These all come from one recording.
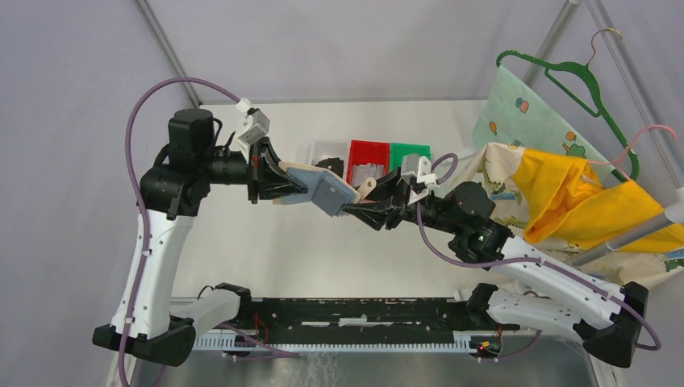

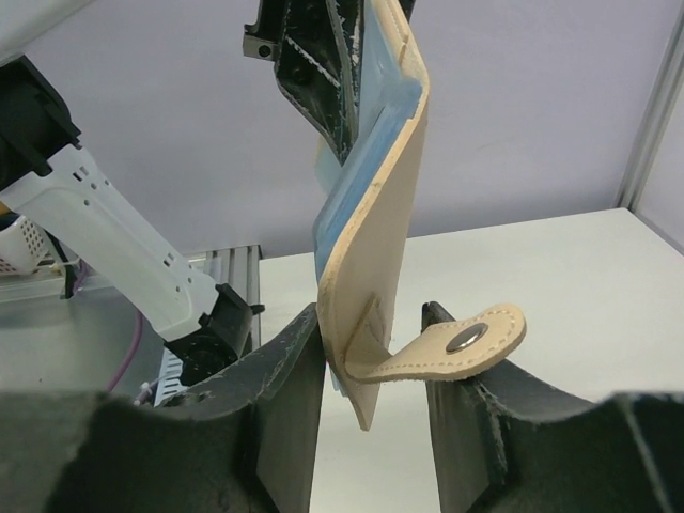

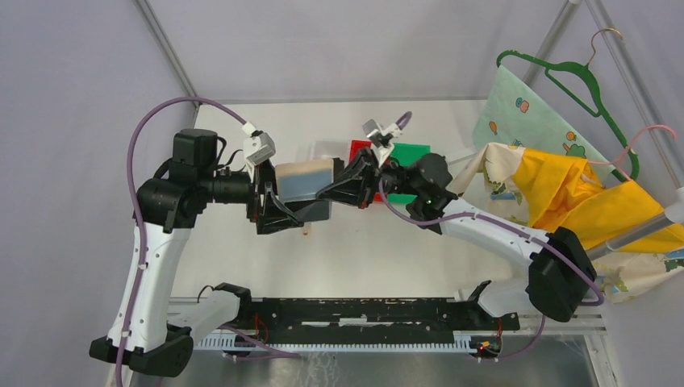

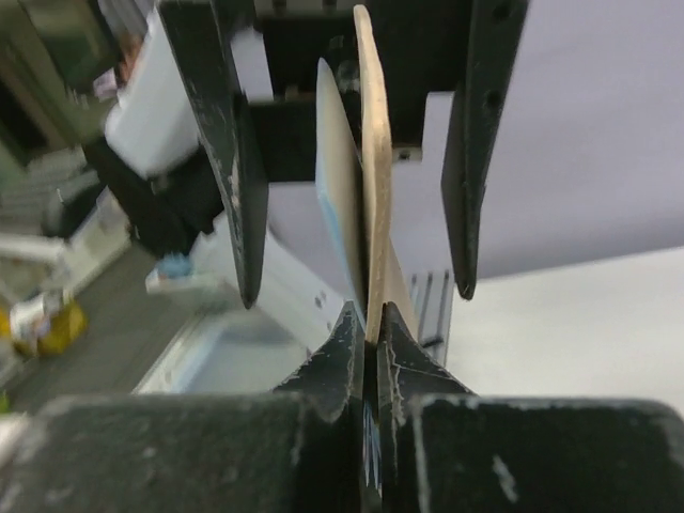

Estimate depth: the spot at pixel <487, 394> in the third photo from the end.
Roughly 75mm from the viewpoint.
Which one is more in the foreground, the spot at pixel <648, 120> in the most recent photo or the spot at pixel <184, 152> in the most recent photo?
It's the spot at pixel <184, 152> in the most recent photo.
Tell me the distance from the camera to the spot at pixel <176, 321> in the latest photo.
2835mm or so.
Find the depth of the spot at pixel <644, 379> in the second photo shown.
The camera is 548mm from the spot at pixel <644, 379> in the second photo shown.
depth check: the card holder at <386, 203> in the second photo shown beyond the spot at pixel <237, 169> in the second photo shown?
no
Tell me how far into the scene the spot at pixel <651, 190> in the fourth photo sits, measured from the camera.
I'd say 609mm.
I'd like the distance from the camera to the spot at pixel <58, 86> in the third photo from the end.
Depth: 645mm.
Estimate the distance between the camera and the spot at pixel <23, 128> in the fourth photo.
Around 4584mm.
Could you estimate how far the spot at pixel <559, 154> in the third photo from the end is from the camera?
The depth is 805mm.
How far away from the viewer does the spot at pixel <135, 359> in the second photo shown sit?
I'd say 643mm.
